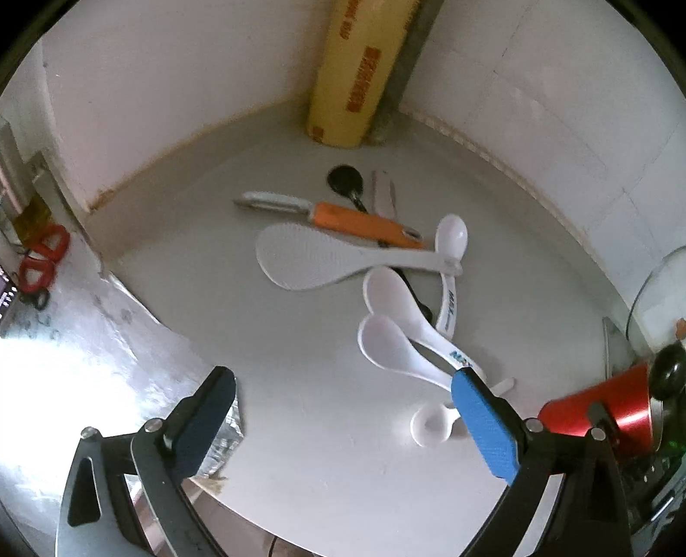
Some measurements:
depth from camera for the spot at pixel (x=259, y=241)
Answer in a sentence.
The spot at pixel (x=259, y=241) is at a depth of 0.20 m.

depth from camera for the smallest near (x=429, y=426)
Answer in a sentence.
The smallest near (x=429, y=426) is at a depth of 0.16 m.

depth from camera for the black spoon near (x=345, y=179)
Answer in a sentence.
The black spoon near (x=345, y=179) is at a depth of 0.26 m.

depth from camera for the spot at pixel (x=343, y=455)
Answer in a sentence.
The spot at pixel (x=343, y=455) is at a depth of 0.14 m.

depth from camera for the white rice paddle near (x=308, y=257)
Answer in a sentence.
The white rice paddle near (x=308, y=257) is at a depth of 0.21 m.

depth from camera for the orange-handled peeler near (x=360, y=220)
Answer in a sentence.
The orange-handled peeler near (x=360, y=220) is at a depth of 0.23 m.

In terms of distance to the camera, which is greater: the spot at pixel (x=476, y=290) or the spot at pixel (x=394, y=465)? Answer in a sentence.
Of the spot at pixel (x=476, y=290) and the spot at pixel (x=394, y=465), the more distant from the viewpoint is the spot at pixel (x=476, y=290).

